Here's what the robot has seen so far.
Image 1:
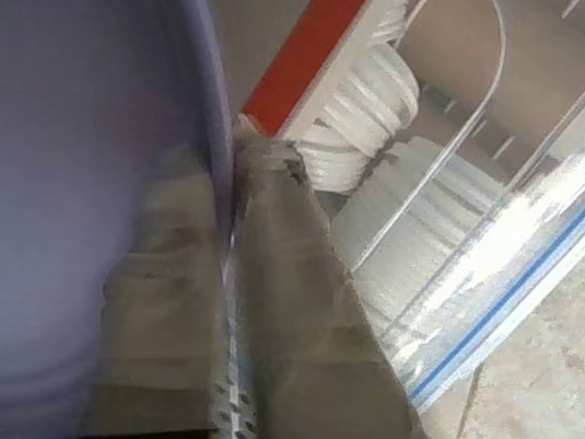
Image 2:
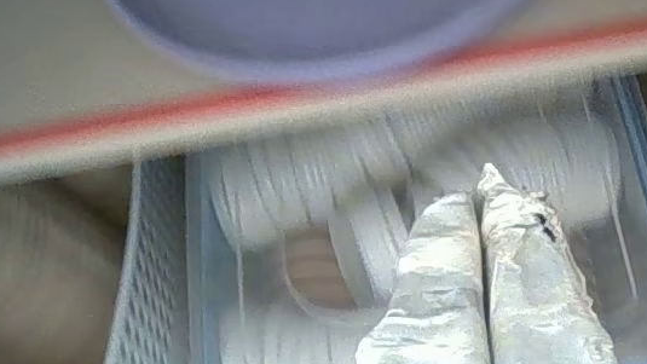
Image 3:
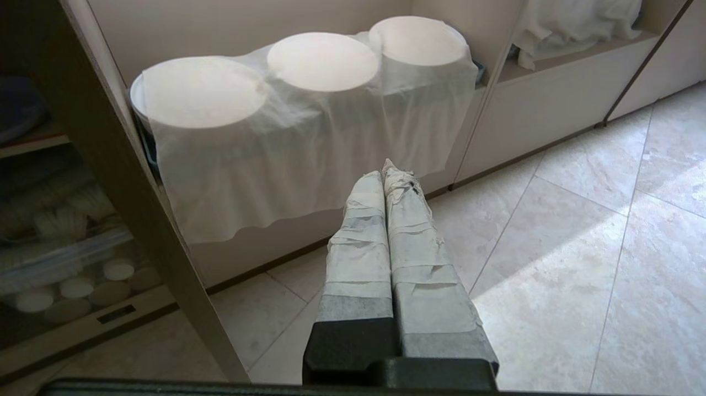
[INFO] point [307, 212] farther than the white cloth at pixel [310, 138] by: 149 mm
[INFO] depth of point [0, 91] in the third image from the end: 143 mm
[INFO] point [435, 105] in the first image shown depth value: 367 mm
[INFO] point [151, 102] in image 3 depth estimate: 650 mm
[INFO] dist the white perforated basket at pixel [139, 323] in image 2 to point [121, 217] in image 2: 88 mm
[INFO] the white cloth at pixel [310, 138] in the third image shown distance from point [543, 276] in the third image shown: 818 mm
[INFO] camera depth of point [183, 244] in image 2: 671 mm
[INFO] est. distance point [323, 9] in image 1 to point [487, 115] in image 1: 230 mm
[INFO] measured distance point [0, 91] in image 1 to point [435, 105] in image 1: 262 mm
